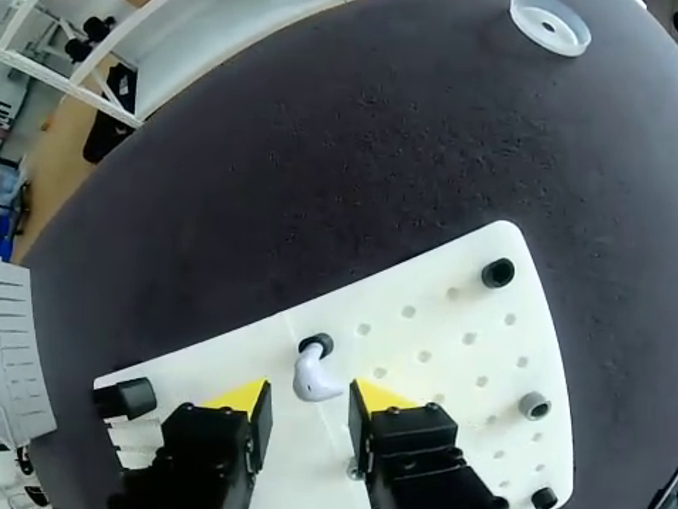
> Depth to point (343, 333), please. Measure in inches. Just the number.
5.0
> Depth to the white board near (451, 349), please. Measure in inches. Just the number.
4.5
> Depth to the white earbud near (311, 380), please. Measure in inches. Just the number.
3.8
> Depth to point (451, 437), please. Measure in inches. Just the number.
2.7
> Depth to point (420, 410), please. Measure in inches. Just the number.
3.2
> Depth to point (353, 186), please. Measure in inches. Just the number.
5.6
